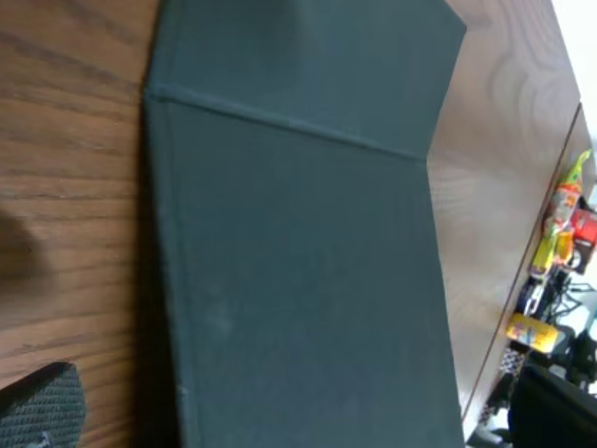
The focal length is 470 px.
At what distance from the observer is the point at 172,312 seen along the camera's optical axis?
0.372ft

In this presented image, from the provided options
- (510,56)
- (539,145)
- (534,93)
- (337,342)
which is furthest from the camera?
(539,145)

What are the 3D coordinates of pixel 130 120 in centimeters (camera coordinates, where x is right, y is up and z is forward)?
(-4.1, 2.6, 11.4)

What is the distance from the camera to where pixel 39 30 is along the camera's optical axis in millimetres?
91

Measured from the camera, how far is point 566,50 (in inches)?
20.80

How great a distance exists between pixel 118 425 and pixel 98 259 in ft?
0.199

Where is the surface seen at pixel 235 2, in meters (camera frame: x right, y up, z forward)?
(-0.017, 0.061, 0.127)

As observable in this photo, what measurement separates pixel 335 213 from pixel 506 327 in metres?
0.938

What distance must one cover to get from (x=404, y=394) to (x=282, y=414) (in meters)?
0.089

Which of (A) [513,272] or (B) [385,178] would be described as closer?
(B) [385,178]

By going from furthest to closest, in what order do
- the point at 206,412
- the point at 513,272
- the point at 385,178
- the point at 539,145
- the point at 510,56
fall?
the point at 513,272, the point at 539,145, the point at 510,56, the point at 385,178, the point at 206,412

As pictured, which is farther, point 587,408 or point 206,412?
point 206,412

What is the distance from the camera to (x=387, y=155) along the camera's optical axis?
9.30 inches

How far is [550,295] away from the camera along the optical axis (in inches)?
50.92

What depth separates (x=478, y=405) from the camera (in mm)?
1073

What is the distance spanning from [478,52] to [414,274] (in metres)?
0.158

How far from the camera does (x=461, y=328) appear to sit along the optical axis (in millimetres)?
565

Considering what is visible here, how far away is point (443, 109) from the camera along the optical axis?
0.281 meters

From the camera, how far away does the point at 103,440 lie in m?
0.143

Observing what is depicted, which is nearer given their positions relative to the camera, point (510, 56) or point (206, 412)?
point (206, 412)

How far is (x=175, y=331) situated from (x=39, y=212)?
4.1 centimetres

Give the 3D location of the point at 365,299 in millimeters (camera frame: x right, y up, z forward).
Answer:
(28, -31, 193)
